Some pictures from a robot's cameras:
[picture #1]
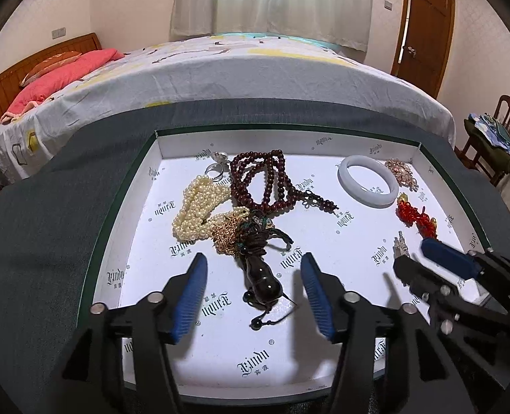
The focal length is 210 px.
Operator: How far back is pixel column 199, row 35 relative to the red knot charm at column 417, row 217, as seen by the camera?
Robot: 106.6 centimetres.
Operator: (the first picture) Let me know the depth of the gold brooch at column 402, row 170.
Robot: 19.5 centimetres.
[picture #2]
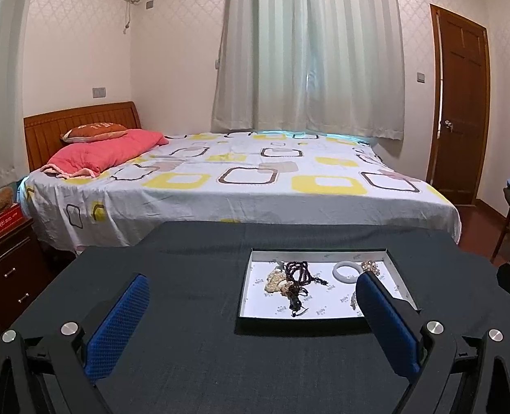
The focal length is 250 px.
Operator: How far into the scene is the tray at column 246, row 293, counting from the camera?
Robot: 46.9 centimetres.
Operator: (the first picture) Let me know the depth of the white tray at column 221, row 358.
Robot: 9.2 centimetres.
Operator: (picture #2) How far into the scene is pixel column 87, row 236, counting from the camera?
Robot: 92.6 centimetres.
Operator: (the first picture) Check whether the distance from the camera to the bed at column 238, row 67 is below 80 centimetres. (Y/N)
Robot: Y.
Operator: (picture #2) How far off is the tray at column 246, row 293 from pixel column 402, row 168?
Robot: 222.6 centimetres.
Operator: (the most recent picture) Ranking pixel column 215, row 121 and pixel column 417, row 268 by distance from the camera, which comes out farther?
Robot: Pixel column 215, row 121.
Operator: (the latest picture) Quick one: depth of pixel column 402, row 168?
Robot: 209.8 centimetres.
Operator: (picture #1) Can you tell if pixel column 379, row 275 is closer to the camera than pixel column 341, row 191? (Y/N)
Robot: Y.
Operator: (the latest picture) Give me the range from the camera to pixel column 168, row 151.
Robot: 154.7 centimetres.
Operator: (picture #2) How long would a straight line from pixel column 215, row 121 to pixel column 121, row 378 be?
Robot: 211.2 centimetres.
